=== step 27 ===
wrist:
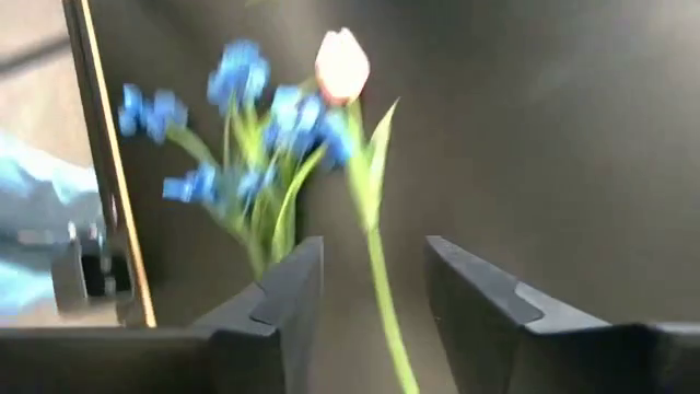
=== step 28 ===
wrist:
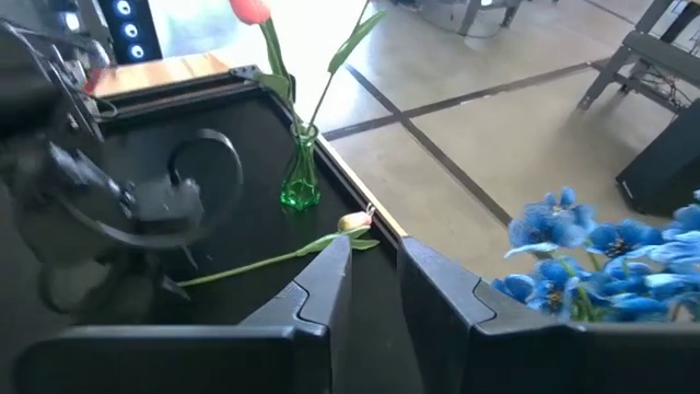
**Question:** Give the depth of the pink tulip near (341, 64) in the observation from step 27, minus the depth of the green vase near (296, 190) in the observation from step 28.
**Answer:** -24.3 centimeters

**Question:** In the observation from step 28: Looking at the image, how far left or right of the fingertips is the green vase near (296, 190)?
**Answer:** Left by 8.6 centimeters

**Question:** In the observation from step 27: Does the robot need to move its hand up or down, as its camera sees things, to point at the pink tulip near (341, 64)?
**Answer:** Up

